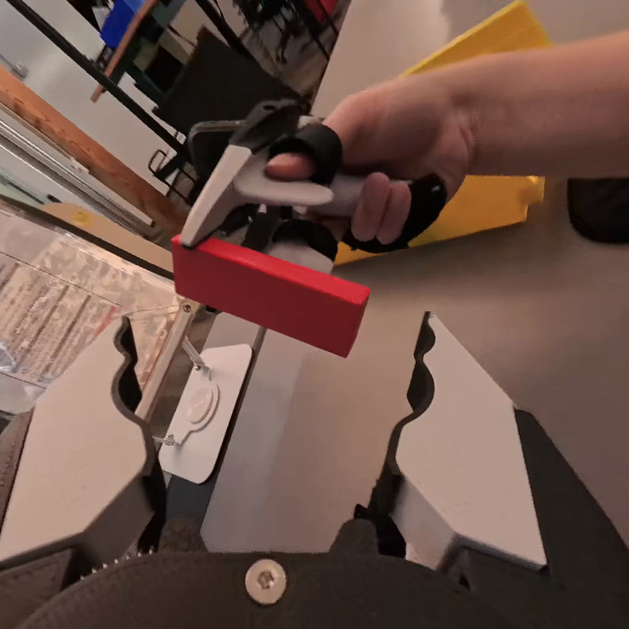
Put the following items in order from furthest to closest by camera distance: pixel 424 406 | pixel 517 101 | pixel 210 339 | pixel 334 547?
pixel 210 339 → pixel 517 101 → pixel 424 406 → pixel 334 547

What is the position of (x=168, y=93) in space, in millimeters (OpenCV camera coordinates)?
(-402, -593, 948)

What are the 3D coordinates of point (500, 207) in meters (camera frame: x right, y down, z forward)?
(0.176, -0.100, 0.366)

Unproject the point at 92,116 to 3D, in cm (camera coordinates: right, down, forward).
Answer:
(-292.1, -256.7, 444.4)

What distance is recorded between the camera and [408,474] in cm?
6.9

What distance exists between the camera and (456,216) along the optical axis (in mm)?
391

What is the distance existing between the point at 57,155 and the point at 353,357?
5.017 metres

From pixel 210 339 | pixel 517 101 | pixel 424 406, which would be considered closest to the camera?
pixel 424 406

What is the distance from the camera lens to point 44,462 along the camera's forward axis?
0.064 m

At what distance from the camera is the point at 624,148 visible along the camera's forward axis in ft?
0.777

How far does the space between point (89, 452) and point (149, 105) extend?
605.3 cm

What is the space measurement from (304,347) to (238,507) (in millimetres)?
222

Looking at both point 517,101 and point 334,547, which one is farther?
point 517,101

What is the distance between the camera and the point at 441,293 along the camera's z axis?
393mm

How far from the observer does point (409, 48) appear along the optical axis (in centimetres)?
82.1

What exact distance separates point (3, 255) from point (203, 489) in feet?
1.274

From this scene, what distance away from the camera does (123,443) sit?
0.070 meters

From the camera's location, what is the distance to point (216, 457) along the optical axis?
0.467 meters

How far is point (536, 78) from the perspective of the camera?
9.33 inches

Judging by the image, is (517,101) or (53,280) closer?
(517,101)

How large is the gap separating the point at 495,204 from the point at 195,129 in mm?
281

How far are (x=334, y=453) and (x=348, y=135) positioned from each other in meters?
0.297

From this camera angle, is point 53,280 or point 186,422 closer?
point 53,280
